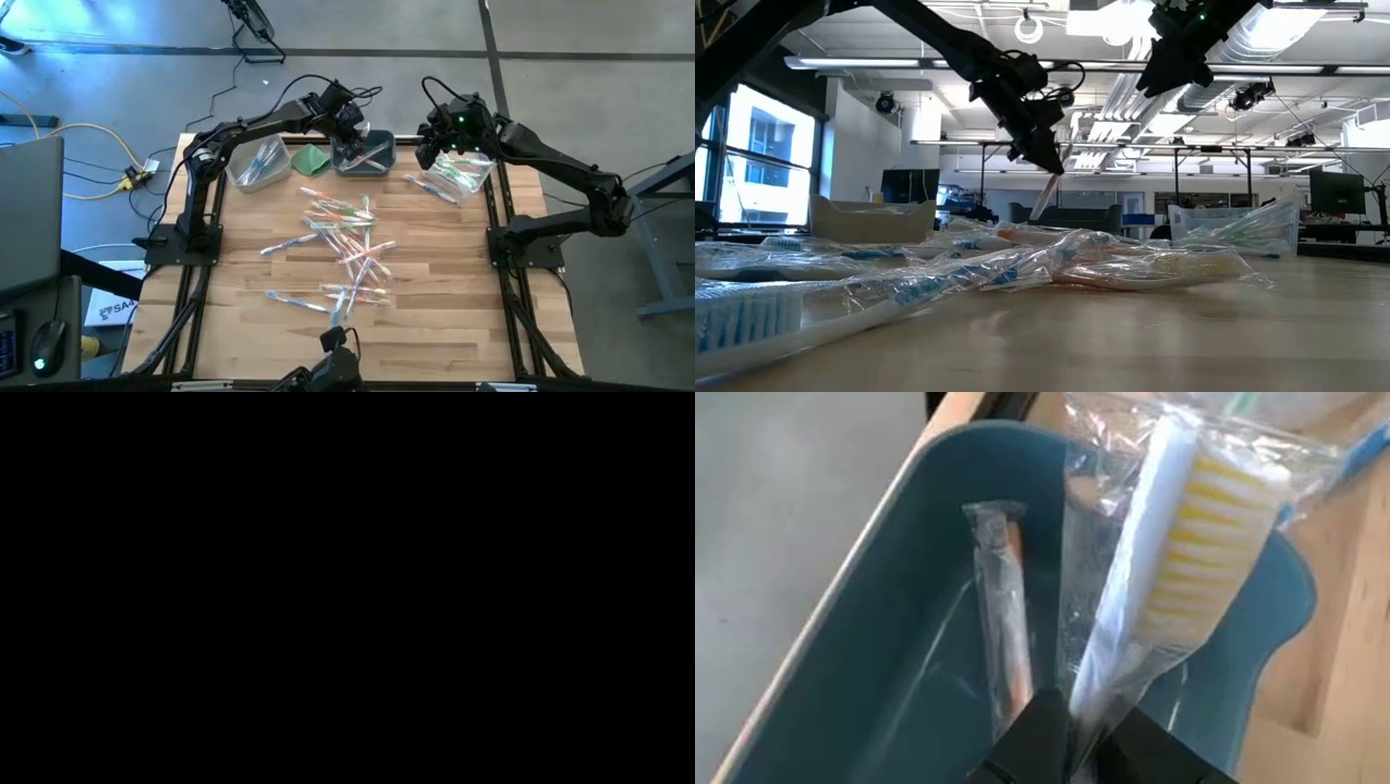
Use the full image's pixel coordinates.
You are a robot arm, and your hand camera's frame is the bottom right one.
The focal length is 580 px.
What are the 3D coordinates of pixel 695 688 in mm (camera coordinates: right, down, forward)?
(-640, 184, 1033)

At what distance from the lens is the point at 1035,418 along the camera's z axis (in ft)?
1.01

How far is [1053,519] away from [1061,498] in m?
0.01

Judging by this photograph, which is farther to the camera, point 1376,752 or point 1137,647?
point 1376,752

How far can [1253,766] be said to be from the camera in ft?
0.81

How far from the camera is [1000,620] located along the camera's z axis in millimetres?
227

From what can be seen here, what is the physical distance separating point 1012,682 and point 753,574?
3.553ft

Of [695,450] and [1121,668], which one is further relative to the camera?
[695,450]

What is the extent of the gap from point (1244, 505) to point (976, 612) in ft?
0.59

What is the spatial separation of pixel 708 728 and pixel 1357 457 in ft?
3.55

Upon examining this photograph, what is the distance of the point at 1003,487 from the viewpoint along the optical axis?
225 mm

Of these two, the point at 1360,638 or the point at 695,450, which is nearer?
the point at 1360,638

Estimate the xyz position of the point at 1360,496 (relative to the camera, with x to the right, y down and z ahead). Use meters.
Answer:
(0.169, -0.048, 0.314)

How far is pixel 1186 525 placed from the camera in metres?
0.08

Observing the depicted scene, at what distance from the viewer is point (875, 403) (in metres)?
1.35

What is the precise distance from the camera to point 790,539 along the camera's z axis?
1180 mm

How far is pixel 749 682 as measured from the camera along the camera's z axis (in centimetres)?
104.9
